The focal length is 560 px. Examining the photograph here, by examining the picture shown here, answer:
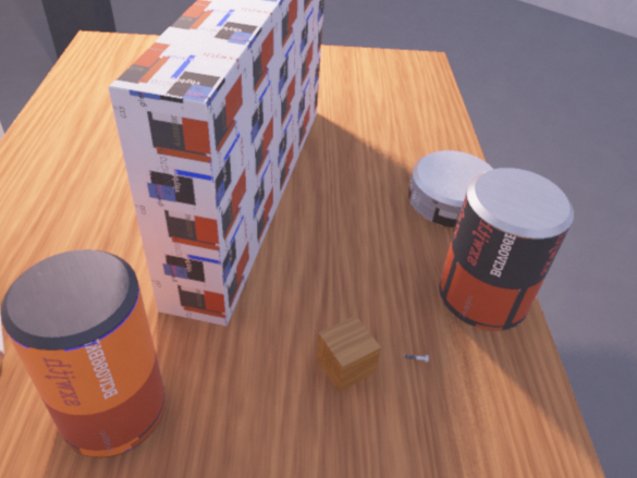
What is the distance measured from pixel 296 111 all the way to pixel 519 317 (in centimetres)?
27.3

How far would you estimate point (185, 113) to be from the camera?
301mm

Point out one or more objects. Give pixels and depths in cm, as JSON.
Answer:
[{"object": "can", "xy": [503, 247], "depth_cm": 37.4}]

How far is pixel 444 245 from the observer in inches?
19.88

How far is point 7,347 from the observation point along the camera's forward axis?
0.407 metres

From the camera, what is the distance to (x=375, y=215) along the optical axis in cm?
52.9

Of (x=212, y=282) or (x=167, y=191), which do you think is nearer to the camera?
(x=167, y=191)

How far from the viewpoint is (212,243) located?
1.208 feet

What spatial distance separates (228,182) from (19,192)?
10.82 inches

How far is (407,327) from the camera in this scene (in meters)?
0.438

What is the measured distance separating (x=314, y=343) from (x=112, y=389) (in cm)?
15.7

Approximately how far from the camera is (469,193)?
390 millimetres

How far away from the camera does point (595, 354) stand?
1.217 meters

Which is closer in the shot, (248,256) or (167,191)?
(167,191)

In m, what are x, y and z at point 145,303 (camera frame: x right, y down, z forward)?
(-0.134, 0.050, 0.442)

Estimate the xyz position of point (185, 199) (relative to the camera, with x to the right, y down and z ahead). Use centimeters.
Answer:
(-8.2, -2.4, 34.6)

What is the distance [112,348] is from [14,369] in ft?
0.501
